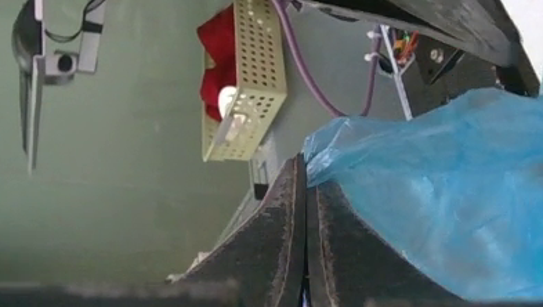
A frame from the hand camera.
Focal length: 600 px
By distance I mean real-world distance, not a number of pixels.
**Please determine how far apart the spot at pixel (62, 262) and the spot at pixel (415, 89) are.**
1.36 m.

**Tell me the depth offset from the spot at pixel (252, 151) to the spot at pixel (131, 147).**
0.57 m.

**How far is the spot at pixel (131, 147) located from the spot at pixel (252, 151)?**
0.66 m.

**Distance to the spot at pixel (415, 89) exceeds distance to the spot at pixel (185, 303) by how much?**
0.57 m.

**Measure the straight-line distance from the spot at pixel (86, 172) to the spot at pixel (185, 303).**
1.64 m.

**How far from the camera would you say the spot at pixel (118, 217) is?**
1.69 m.

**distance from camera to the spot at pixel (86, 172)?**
1.60 m.

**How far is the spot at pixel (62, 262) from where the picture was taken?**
1.70 m.

